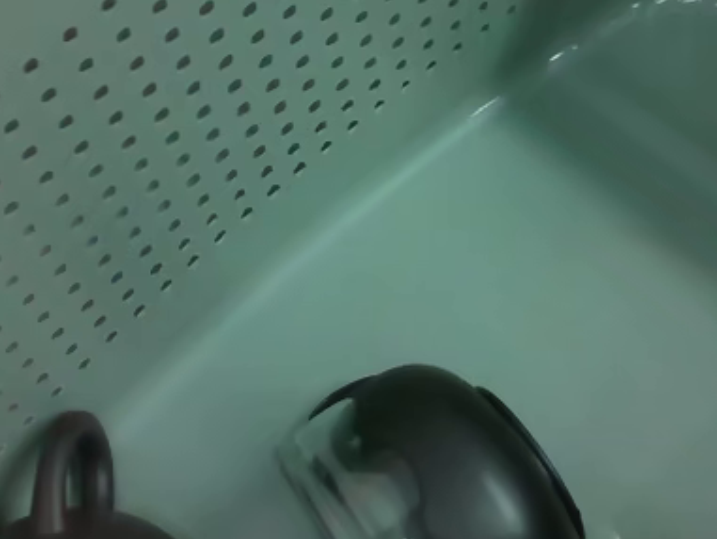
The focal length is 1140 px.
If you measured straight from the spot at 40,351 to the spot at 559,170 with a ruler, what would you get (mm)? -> about 164 mm
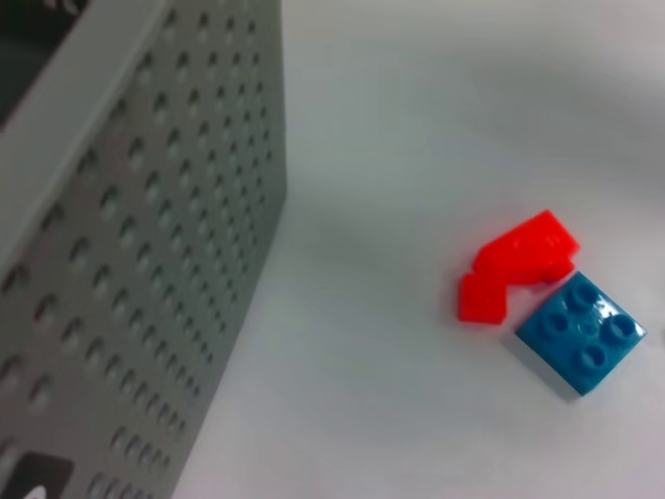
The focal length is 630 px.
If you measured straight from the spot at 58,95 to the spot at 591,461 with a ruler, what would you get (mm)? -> about 200 mm
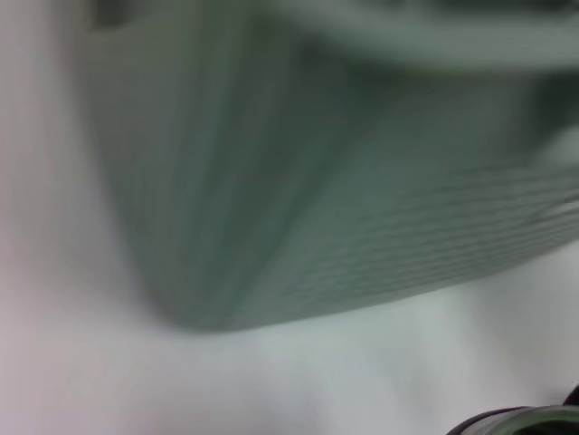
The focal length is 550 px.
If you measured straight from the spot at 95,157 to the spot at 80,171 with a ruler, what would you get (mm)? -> about 11 mm
